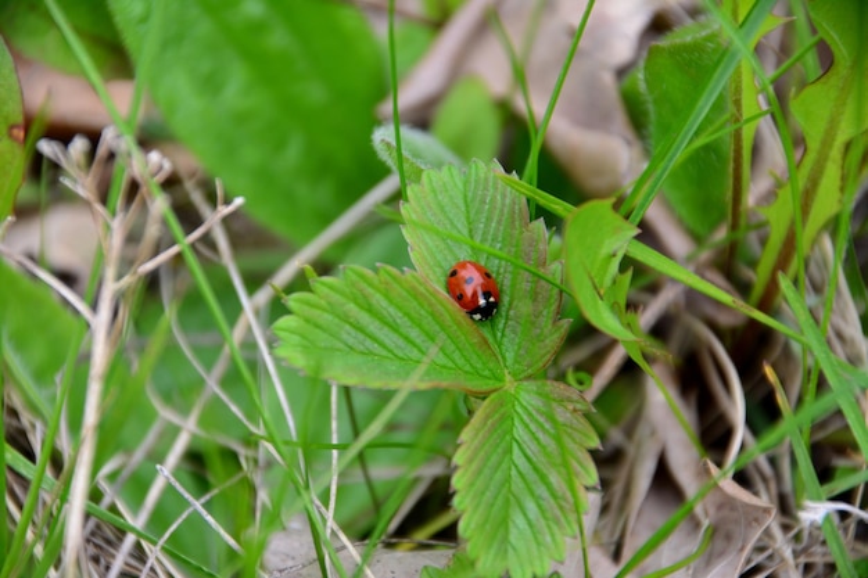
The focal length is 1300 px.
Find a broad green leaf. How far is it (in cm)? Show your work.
Position in the image: (386, 333)
Endpoints: (280, 319), (497, 355)
Span in the image = sqrt((497 - 280)**2 + (355 - 319)**2) = 220 px
Actual span ~ 2.3 cm
Distance = focal length * actual span / span in the image = 1300 * 2.3 / 220 = 13.6 cm
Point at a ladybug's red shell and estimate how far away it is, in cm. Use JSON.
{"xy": [473, 290], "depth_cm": 14.1}
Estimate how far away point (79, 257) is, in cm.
19.5
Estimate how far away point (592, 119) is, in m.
0.185
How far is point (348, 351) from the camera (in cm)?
13.5
